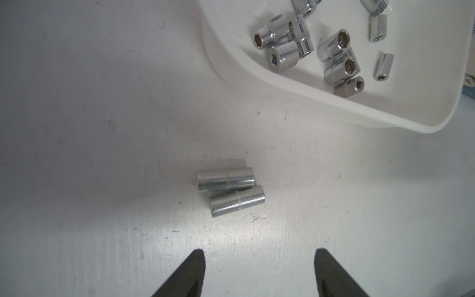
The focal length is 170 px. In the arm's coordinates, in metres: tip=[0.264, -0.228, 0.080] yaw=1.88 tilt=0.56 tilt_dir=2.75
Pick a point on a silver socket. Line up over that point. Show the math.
Silver socket: at (383, 69)
Going straight down, the gripper lands at: (226, 217)
Offset right in the picture ≈ 0.197 m
Offset up in the picture ≈ 0.145 m
Picture right, in the arm's axes = (cos(yaw), sin(yaw)) = (cos(1.88), sin(1.88)) = (-0.304, 0.953)
Picture up, in the arm's axes = (-sin(yaw), cos(yaw)) = (-0.953, -0.304)
Move = offset right · picture right + offset up · picture up = 0.197 · (-0.304, 0.953) + 0.145 · (-0.953, -0.304) = (-0.198, 0.144) m
Target = tip + move = (0.264, -0.228) + (-0.198, 0.144) = (0.066, -0.084) m
Distance to move = √((-0.198)² + 0.144²) = 0.245 m
Lined up before the move (within 0.02 m)? 0.245 ≥ 0.02, so no
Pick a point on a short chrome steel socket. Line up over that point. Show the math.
Short chrome steel socket: at (335, 44)
Going straight down, the gripper lands at: (226, 217)
Offset right in the picture ≈ 0.108 m
Offset up in the picture ≈ 0.149 m
Picture right, in the arm's axes = (cos(yaw), sin(yaw)) = (cos(1.88), sin(1.88)) = (-0.304, 0.953)
Picture up, in the arm's axes = (-sin(yaw), cos(yaw)) = (-0.953, -0.304)
Move = offset right · picture right + offset up · picture up = 0.108 · (-0.304, 0.953) + 0.149 · (-0.953, -0.304) = (-0.175, 0.058) m
Target = tip + move = (0.264, -0.228) + (-0.175, 0.058) = (0.089, -0.170) m
Distance to move = √((-0.175)² + 0.058²) = 0.184 m
Lined up before the move (within 0.02 m)? 0.184 ≥ 0.02, so no
